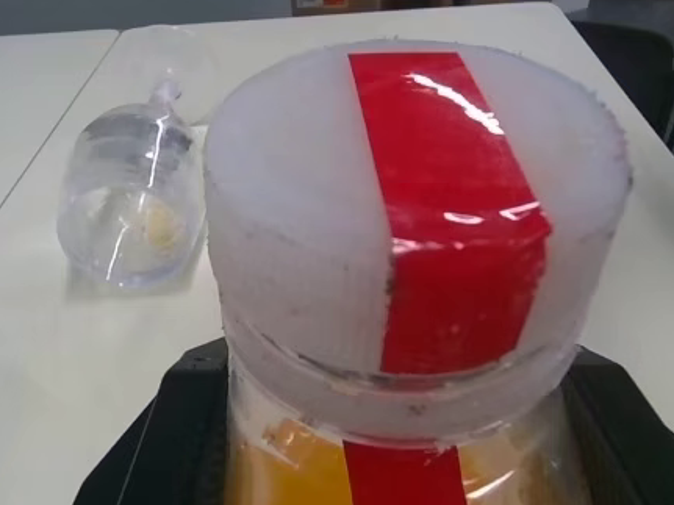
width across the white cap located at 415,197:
3.7 cm
